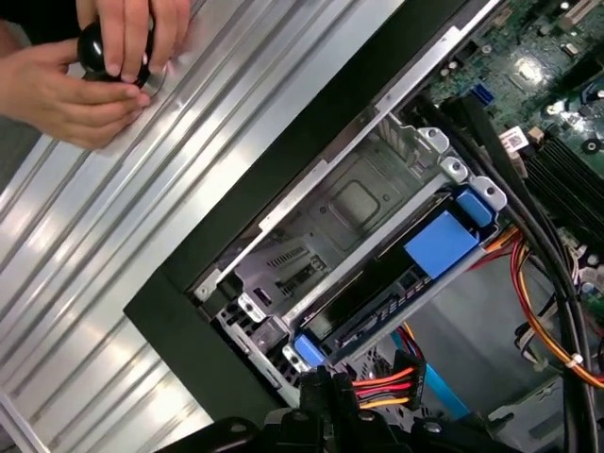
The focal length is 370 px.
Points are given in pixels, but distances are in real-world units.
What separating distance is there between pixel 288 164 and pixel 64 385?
444mm

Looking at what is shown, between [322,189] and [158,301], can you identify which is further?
[322,189]

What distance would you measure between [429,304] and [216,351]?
8.24 inches

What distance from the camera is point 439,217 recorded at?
16.8 cm

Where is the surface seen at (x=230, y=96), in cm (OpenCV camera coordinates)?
(-6.8, -12.8, 35.5)

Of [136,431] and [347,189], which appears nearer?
[347,189]

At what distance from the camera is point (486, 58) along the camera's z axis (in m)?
0.282

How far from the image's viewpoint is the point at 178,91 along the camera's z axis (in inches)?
14.51

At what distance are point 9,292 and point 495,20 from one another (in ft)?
1.885

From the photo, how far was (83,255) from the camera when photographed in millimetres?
416

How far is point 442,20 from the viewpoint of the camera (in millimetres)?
147

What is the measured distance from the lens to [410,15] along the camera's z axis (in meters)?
0.149

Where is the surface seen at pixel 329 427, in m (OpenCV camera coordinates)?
(0.009, 0.064, 0.120)

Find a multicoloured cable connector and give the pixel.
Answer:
[377, 386]

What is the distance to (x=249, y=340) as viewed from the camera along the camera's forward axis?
0.613ft

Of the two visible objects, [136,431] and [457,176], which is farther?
[136,431]

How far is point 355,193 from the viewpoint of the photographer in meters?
0.332

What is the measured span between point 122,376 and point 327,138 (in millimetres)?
390
